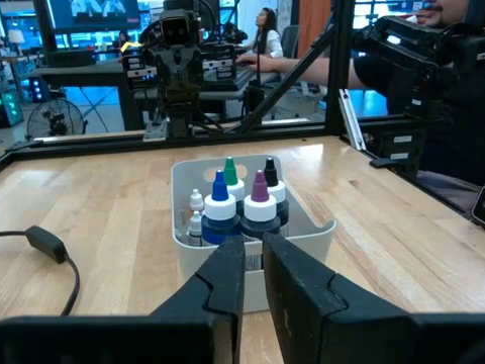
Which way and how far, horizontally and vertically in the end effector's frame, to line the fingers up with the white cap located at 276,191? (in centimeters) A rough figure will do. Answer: Right by 4 cm and down by 5 cm.
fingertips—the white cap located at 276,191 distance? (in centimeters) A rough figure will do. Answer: 18 cm.
